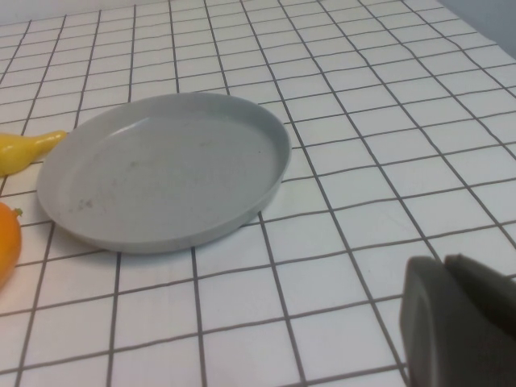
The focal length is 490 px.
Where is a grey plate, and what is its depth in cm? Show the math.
Location: (164, 173)
Opposite edges: (41, 204), (289, 142)
Span in pixels = sqrt((289 - 41)^2 + (204 - 142)^2) = 256 px
Real span ≈ 19.4 cm
Depth = focal length * real span / span in pixels = 490 * 19.4 / 256 = 37.1 cm
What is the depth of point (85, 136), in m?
0.427
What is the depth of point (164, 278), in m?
0.316
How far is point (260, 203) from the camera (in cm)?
34.5
